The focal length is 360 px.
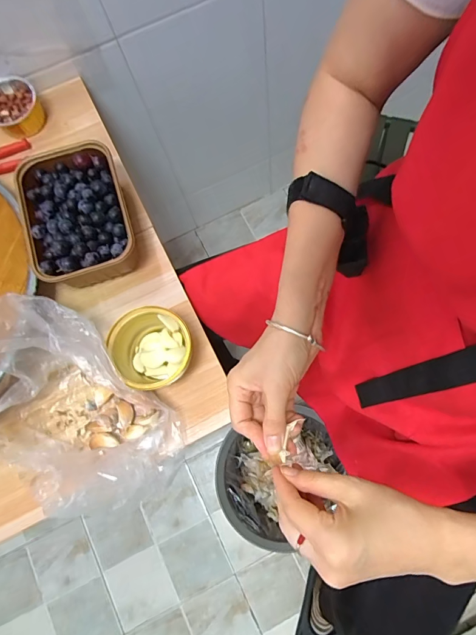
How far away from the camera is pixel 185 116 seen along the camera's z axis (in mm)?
772

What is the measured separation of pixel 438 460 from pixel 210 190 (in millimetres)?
843

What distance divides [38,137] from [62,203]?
0.172 meters

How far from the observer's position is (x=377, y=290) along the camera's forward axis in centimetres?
36.8

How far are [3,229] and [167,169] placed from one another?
445 mm

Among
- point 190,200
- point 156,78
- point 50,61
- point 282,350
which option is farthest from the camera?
point 190,200

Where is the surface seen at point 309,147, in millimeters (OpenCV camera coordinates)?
(65, -143, 316)

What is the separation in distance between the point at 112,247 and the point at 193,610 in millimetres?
878

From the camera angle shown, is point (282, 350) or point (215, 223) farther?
point (215, 223)

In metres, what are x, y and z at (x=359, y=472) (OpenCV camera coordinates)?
(0.205, 0.260, 0.562)

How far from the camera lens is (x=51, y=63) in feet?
1.914

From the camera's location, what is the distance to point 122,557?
901 millimetres

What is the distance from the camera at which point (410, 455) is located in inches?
16.43

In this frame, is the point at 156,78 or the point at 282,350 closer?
the point at 282,350

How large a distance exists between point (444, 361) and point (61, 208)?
1.580 ft

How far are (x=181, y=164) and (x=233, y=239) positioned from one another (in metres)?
0.303

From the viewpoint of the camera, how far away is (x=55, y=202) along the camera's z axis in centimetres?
49.6

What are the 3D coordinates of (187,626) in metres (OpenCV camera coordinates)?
(-0.116, 0.753, 0.830)

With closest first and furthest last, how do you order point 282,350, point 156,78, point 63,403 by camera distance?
point 282,350 < point 63,403 < point 156,78

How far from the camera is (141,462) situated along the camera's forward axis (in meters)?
0.411

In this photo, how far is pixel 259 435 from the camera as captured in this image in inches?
11.59

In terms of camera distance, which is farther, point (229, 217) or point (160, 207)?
point (229, 217)

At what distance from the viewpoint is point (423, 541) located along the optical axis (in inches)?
8.18
